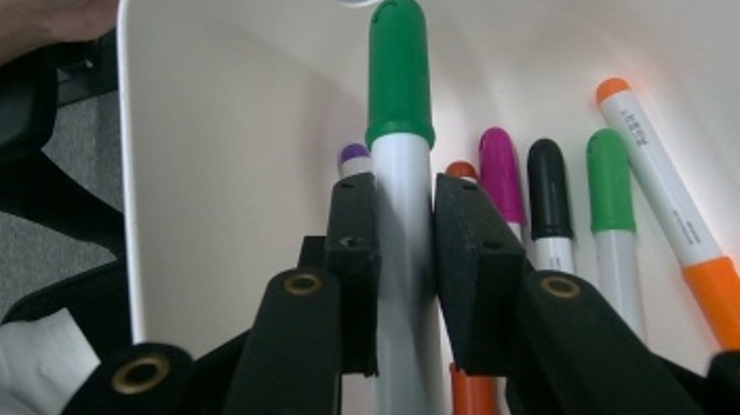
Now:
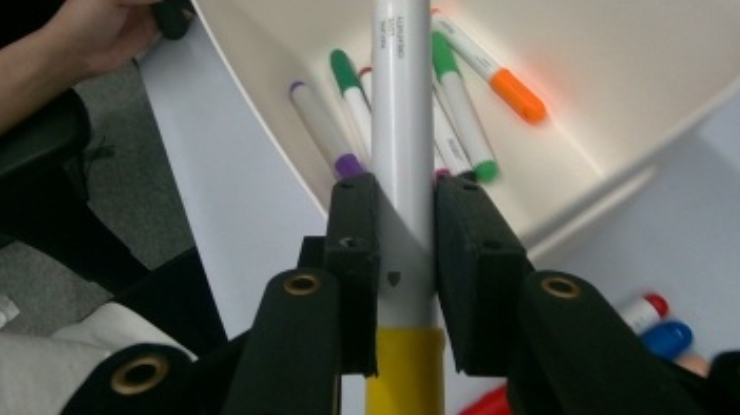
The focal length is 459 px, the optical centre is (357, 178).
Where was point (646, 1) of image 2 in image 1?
out of view
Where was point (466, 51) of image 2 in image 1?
[660, 192]
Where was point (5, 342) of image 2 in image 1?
out of view
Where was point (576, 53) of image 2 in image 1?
out of view
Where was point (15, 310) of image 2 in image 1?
hidden
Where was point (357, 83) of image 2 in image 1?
hidden
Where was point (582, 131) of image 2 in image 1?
out of view
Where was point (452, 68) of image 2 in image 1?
[625, 223]
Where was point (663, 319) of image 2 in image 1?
out of view
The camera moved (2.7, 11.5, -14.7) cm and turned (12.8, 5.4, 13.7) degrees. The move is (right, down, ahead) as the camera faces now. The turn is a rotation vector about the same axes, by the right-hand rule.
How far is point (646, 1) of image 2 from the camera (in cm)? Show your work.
In image 1: out of view, so can't triangulate
Depth ≈ 20.8 cm
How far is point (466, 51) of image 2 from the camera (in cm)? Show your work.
In image 1: (660, 192)
Lens distortion: small
With the camera's turn undone = (660, 192) rotated by (-12.8, -5.4, -13.7) degrees = (612, 227)
Shift in y = 227 - 51 = 176 px
Pixels from centre = 227 - 178 = 49 px
Depth = (focal length · move down - pixels from centre · move ahead) / shift = (459 · 11.5 - 49 · (-14.7)) / 176 = (5278.5 - (-720.3)) / 176 = 5998.8 / 176 = 34.1 cm
